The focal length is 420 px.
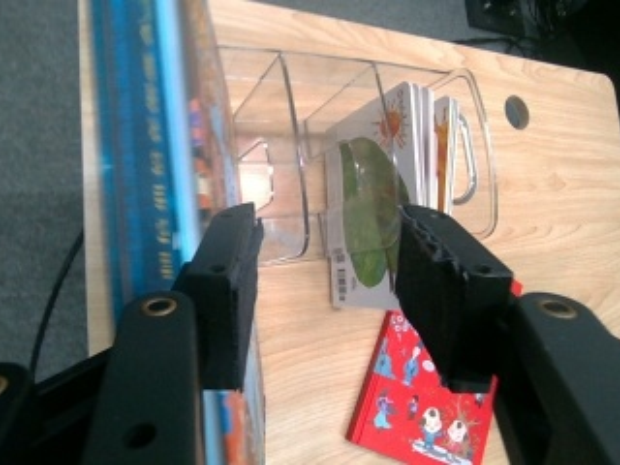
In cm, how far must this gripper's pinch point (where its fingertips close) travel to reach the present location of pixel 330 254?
30.3

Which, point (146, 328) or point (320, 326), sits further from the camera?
point (320, 326)

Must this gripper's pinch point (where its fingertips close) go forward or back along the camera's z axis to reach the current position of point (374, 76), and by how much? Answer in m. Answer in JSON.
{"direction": "forward", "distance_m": 0.222}

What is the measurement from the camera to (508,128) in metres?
0.59

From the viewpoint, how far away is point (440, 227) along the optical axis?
9.8 centimetres

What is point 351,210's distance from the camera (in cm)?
38.2

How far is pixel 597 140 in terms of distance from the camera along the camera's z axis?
68.1 centimetres

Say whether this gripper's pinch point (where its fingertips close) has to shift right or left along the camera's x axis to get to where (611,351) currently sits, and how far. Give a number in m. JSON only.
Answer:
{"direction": "right", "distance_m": 0.040}

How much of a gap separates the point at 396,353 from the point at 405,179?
203 millimetres

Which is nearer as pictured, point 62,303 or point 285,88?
point 285,88

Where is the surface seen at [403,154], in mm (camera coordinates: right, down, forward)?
(72, -60, 328)

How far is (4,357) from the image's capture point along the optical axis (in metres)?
0.80

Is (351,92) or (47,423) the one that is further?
(351,92)

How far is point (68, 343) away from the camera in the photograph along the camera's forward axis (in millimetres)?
858

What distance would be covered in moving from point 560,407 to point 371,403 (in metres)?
0.40

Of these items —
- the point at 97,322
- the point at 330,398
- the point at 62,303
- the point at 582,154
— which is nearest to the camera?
the point at 97,322

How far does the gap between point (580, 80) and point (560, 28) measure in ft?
4.08

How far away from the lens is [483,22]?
63.89 inches

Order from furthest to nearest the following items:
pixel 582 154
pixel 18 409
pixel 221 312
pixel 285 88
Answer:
pixel 582 154 → pixel 285 88 → pixel 221 312 → pixel 18 409

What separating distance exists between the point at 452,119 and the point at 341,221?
12.8 cm

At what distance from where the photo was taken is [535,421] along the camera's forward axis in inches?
2.72

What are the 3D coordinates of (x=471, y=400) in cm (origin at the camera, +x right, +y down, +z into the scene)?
(18.2, 18.9, 48.3)

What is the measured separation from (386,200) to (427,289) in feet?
0.82

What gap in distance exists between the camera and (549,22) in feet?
5.62

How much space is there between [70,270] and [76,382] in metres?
0.94

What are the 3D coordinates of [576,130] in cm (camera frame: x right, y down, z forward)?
(40.5, -15.5, 66.0)

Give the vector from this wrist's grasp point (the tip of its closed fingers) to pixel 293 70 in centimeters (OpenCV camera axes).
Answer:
(-1.6, -13.0, 20.5)
